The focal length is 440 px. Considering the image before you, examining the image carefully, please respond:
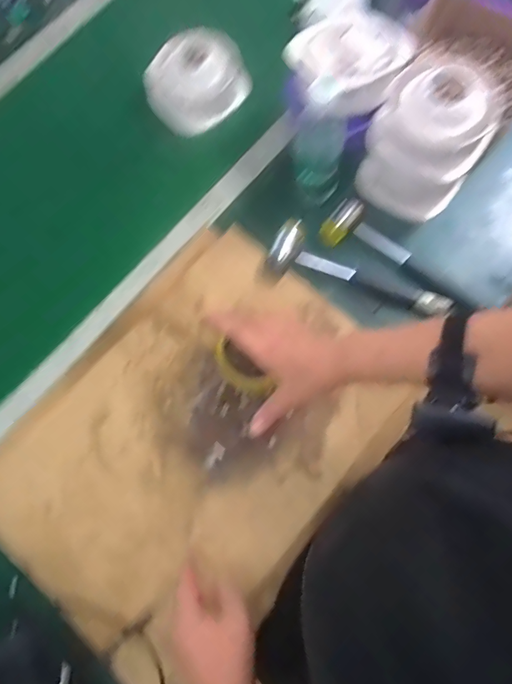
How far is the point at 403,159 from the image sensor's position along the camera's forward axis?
0.583m

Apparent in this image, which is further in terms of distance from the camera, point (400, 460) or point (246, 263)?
point (246, 263)

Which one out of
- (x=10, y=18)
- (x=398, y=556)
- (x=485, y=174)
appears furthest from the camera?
(x=10, y=18)

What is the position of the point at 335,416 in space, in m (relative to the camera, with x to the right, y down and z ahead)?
(0.099, 0.093, 0.552)

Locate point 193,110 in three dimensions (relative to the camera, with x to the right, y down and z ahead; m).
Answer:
(-0.099, -0.365, 0.700)

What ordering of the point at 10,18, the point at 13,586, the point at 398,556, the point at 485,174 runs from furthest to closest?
the point at 10,18 → the point at 485,174 → the point at 13,586 → the point at 398,556

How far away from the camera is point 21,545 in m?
0.527

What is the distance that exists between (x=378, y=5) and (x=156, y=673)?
1.059 m

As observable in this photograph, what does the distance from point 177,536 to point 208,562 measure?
5.7 cm

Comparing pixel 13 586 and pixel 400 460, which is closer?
pixel 400 460

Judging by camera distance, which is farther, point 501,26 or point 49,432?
point 501,26

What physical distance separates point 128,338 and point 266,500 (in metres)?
0.282

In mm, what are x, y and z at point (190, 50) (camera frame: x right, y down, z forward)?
(-98, -436, 663)

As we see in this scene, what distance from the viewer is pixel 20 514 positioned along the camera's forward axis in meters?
0.539

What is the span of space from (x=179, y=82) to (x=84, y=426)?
52.9cm

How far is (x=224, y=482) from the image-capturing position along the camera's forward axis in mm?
550

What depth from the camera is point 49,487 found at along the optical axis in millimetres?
551

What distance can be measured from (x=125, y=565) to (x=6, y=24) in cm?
87.5

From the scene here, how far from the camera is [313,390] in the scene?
0.450 m

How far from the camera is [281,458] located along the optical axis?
0.559 metres

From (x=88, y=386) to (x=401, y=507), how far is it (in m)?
0.419

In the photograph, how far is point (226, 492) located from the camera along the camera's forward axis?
546 millimetres

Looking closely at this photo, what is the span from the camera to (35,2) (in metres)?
0.777
